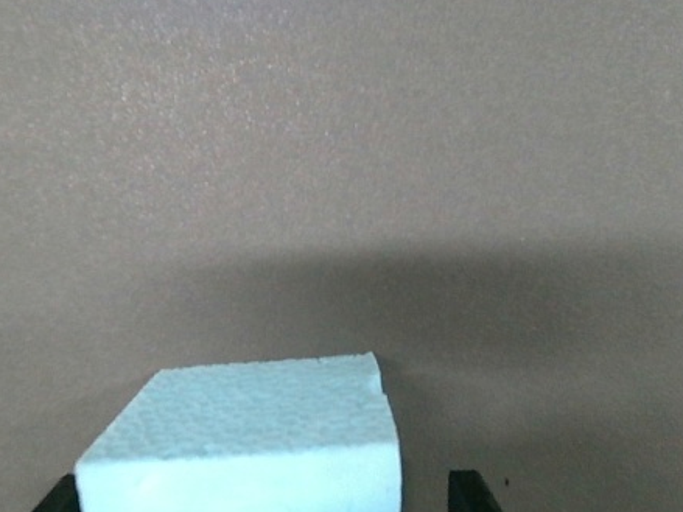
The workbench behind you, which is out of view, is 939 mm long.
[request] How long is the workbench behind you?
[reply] The workbench behind me is 939 mm long.
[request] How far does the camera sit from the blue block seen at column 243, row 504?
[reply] 10.5cm
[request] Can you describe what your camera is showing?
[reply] A pale blue, foam-like block sits at the bottom of the view near two dark gripper tips, above a plain grey-brown surface with a soft shadow across it.
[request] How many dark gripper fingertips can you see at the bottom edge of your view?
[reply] Two
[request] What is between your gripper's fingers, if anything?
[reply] A light blue foam-like block
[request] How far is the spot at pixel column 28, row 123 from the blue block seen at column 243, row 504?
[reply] 10.7cm
